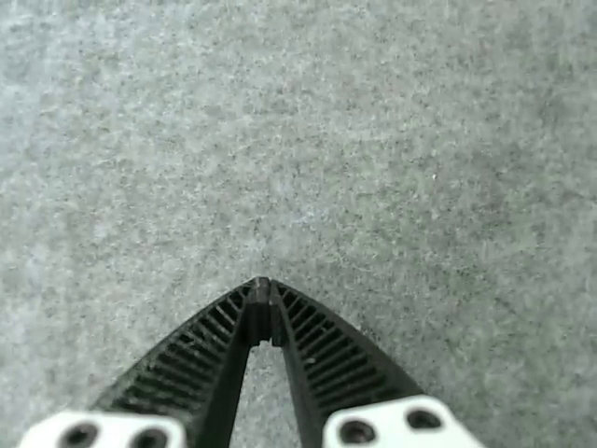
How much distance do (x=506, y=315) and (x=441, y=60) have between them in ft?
0.278

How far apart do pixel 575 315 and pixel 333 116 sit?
0.096 meters

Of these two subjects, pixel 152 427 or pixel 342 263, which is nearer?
pixel 152 427

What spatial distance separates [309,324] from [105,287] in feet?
0.252

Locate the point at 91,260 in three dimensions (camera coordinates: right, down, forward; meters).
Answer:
(-0.067, 0.014, 0.145)

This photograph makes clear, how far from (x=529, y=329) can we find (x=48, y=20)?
199 millimetres

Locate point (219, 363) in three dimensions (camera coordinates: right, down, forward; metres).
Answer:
(-0.015, 0.031, 0.092)

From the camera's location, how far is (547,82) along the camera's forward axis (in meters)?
0.138

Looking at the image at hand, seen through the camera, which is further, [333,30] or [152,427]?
[333,30]

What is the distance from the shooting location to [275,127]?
0.145m

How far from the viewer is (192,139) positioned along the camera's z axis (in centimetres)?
14.7

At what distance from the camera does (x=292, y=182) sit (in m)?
0.142

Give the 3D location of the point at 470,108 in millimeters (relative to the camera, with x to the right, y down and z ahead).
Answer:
(59, -36, 139)

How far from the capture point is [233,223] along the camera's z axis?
0.142 m

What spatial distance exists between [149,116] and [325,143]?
6.3 centimetres

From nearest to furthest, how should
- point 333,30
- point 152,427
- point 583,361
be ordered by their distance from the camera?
point 152,427 → point 583,361 → point 333,30

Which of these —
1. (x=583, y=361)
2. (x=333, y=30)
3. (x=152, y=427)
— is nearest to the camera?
(x=152, y=427)

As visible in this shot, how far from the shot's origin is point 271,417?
0.430 ft

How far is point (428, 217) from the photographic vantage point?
136 mm

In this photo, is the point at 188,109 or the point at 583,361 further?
the point at 188,109

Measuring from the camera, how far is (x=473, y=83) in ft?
0.460

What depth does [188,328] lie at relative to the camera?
0.102 meters

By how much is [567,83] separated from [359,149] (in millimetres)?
70
